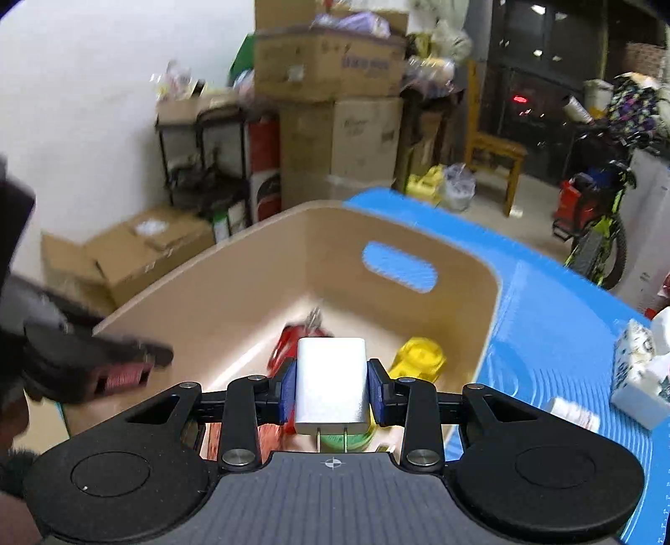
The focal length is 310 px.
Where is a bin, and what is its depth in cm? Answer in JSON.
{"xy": [260, 268], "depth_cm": 27.8}
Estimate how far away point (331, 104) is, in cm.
76.9
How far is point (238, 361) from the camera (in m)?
0.286
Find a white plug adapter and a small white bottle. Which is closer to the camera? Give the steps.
White plug adapter: at (331, 382), depth ~ 12.2 cm
Small white bottle: at (574, 413), depth ~ 21.1 cm
Comparison: 12.2 < 21.1
Answer: white plug adapter
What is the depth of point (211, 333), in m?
0.254
